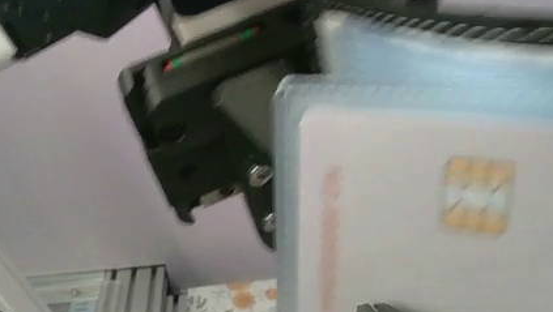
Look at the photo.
Question: What distance is the spot at (532, 170) from the camera at in cm?
Answer: Around 7.9 cm.

Question: Which is closer: the spot at (255, 35), the spot at (60, 98)?
Answer: The spot at (255, 35).

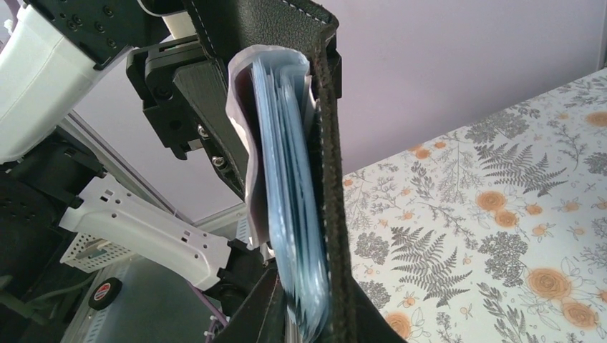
Question: What distance is the spot at (361, 319) from the camera at in cm?
Answer: Around 6.1 cm.

Question: Which is closer: the spot at (158, 148), the spot at (109, 267)?
Answer: The spot at (158, 148).

